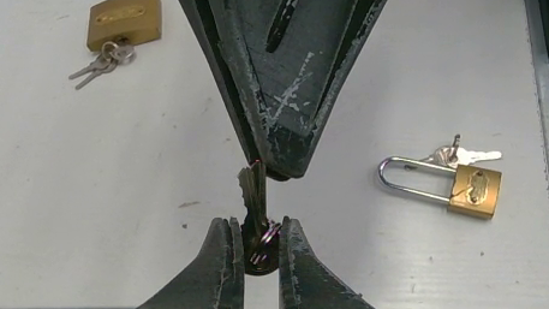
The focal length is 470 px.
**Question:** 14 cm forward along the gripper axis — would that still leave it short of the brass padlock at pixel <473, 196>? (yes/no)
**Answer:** No.

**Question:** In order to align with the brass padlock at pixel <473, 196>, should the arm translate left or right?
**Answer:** Right.

